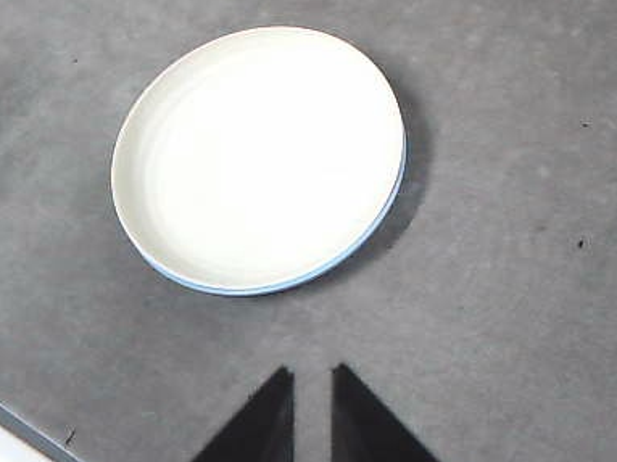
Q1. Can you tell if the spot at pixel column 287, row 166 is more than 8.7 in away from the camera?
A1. yes

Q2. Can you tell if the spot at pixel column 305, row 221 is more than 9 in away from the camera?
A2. yes

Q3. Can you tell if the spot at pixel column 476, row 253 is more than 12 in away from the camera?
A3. yes

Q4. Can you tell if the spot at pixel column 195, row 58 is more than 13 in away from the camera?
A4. yes

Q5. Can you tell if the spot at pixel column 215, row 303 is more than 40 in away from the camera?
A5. no

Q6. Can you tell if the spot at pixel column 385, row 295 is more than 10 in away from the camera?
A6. yes

